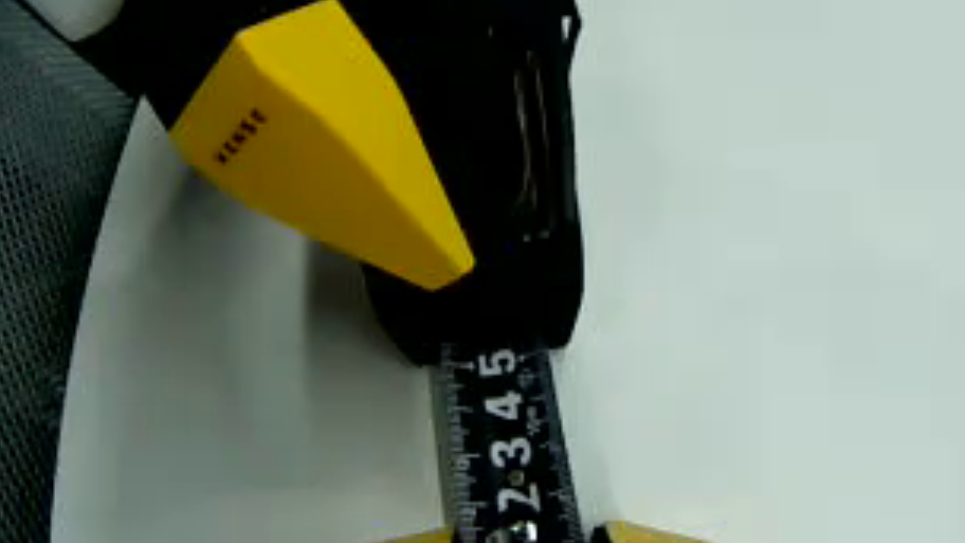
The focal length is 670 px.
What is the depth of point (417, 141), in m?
0.102
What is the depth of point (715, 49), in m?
0.207
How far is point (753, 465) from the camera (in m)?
0.131
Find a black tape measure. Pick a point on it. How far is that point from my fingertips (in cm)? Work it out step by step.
Where the fingertips would meet: pixel (556, 518), depth: about 12.5 cm
Black tape measure: pixel (506, 468), depth: about 11.7 cm
Forward = object depth - fingertip depth = 11.7 - 12.5 = -0.8 cm
Right of the fingertips: about -1.0 cm
Down from the fingertips: about -1.5 cm
Total distance = sqrt(forward^2 + right^2 + down^2) = sqrt((-0.8)^2 + (-1.0)^2 + (-1.5)^2) = 2.0 cm
